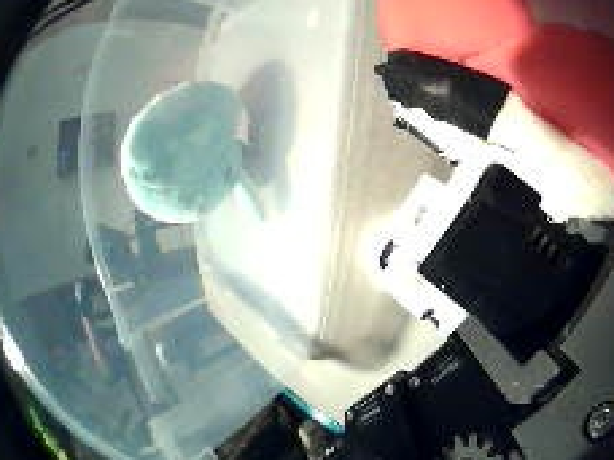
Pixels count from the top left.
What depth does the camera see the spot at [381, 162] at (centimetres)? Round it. 11 centimetres, roughly.
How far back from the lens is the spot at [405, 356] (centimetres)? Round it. Looks like 12 centimetres.
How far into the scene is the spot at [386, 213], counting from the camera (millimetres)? Approximately 112 millimetres.
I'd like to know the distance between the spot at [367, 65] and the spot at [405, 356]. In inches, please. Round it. My estimate is 8 inches.
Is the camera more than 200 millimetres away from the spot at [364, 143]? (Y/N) N.
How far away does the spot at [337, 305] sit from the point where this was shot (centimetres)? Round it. The depth is 16 centimetres.
